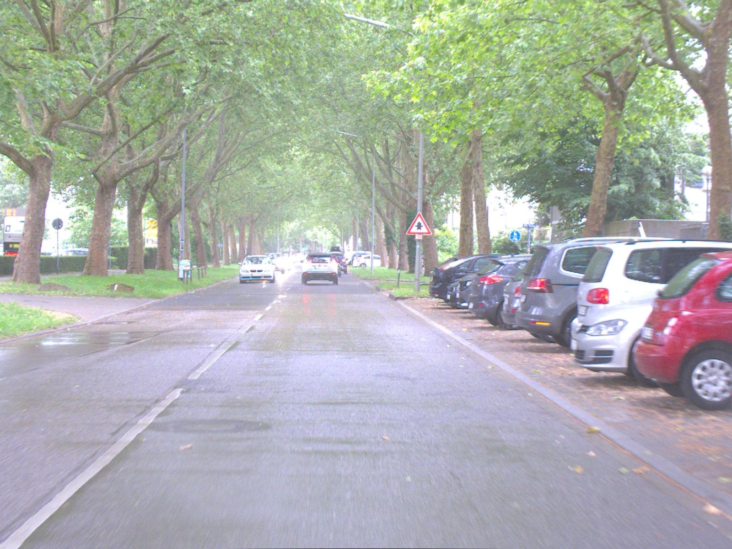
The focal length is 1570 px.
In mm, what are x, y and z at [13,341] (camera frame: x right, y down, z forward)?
(-6065, 1135, 26927)

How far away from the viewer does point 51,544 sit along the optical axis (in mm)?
8479

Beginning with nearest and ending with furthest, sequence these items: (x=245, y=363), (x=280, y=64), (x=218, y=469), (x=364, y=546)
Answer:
(x=364, y=546), (x=218, y=469), (x=245, y=363), (x=280, y=64)

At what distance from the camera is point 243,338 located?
28.8m

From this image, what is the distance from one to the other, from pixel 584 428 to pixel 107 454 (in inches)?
175

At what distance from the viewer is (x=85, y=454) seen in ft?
40.4

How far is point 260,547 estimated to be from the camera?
837 cm

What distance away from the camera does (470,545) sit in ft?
27.8

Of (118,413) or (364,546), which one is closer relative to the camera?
(364,546)

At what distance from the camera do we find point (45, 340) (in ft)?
94.5

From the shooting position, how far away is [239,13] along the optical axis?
4603cm

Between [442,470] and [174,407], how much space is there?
5176 millimetres

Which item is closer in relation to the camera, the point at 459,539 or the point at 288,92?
the point at 459,539

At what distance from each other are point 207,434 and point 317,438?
3.11ft

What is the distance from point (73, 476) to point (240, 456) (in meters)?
1.54

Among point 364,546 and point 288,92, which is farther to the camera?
point 288,92

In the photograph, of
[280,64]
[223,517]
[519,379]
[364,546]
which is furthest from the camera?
[280,64]

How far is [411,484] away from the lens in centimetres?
1068

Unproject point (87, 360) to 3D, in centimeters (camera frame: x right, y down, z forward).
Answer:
(-411, 127, 2314)

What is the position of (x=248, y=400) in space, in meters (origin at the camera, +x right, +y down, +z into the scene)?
(-1.24, 1.33, 16.66)

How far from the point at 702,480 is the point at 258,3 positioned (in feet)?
144

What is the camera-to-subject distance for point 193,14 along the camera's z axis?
4367 cm

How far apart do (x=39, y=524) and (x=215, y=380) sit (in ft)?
33.8
